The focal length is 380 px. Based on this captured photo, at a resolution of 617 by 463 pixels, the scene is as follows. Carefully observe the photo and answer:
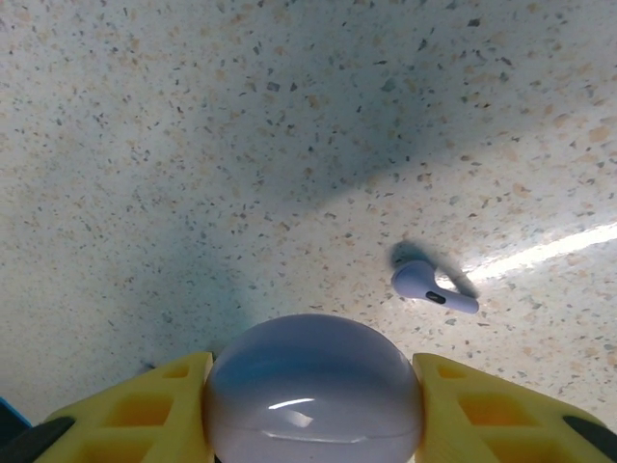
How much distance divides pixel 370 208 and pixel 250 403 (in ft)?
0.29

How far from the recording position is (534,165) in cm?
11.2

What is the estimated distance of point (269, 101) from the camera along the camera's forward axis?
0.13m

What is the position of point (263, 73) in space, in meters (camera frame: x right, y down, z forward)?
(-0.016, -0.056, 0.130)

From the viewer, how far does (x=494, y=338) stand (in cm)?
14.9

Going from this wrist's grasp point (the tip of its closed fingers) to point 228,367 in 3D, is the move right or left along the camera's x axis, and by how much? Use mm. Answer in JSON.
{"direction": "left", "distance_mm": 18}

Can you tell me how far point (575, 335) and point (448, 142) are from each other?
3.34 inches

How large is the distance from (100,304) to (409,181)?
23.3cm

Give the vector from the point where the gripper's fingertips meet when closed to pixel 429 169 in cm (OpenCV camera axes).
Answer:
(3.8, -5.6, 3.1)

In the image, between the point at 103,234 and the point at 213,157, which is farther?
the point at 103,234

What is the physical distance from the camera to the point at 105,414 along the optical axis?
64 mm

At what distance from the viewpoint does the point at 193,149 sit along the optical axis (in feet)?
0.52

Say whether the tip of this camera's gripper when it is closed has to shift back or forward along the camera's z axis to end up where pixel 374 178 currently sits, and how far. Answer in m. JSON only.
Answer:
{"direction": "forward", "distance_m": 0.041}

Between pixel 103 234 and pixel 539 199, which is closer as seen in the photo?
pixel 539 199

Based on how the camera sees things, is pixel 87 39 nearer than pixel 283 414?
No

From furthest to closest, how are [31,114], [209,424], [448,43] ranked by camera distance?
[31,114]
[448,43]
[209,424]

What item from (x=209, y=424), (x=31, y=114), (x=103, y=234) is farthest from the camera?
(x=103, y=234)

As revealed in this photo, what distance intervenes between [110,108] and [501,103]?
0.511 feet

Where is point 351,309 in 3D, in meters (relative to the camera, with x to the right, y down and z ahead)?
(0.019, 0.033, 0.170)

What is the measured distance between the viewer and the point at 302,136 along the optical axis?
13.6cm

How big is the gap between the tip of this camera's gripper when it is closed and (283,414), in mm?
23

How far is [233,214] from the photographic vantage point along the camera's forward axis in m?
0.17

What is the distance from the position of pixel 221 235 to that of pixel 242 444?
0.380 feet

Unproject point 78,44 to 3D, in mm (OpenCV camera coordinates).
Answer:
(-96, -79, 154)

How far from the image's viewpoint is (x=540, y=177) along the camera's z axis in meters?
0.11

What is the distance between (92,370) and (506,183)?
35.9cm

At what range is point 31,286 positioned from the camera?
29.1cm
